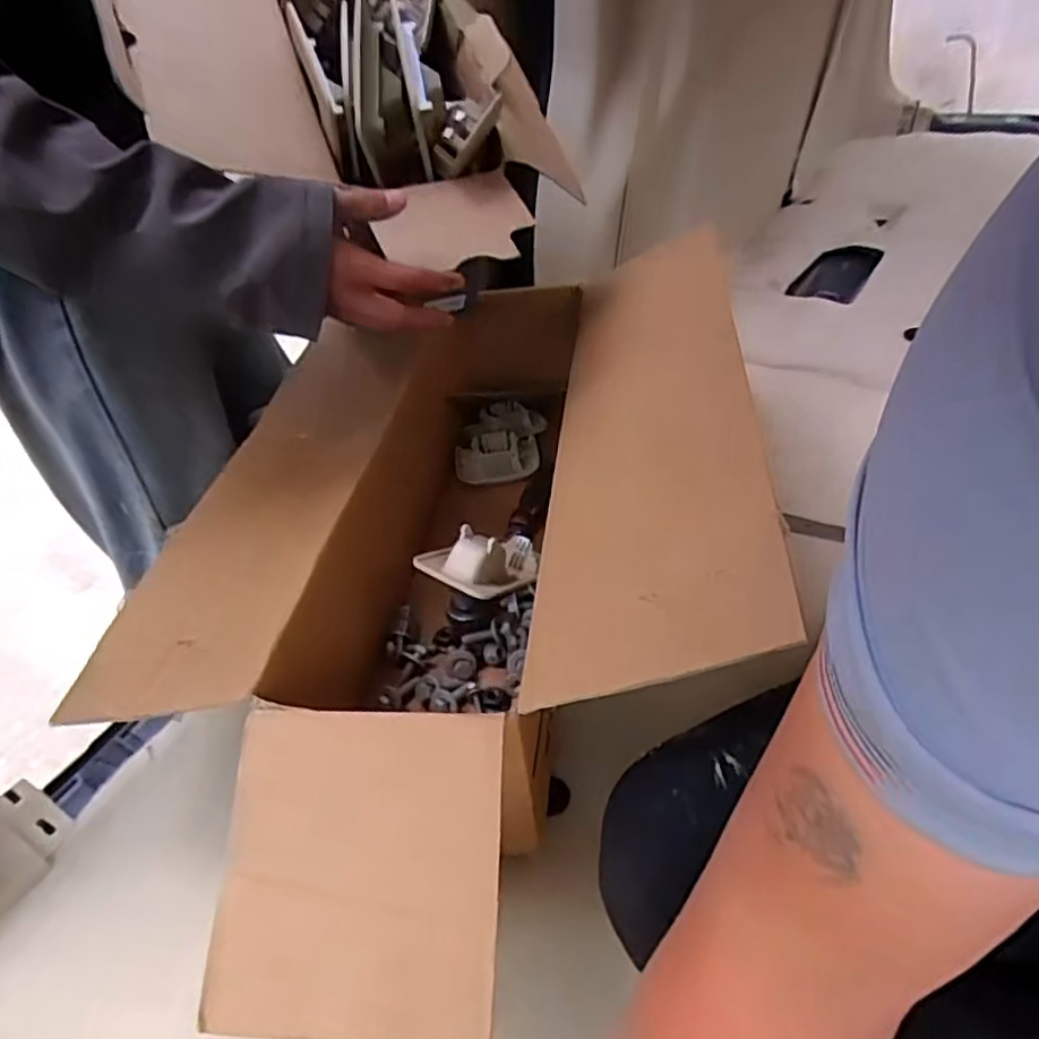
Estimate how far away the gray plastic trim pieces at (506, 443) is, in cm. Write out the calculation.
Edge pixels: (454, 452), (540, 452)
Physical size ≈ 10.4 cm
Size in the image = 540 - 454 = 86 px
Focal length ≈ 730 px
Distance from the camera = focal length × physical size / size in the image = 730 × 10.4 / 86 = 88.3 cm
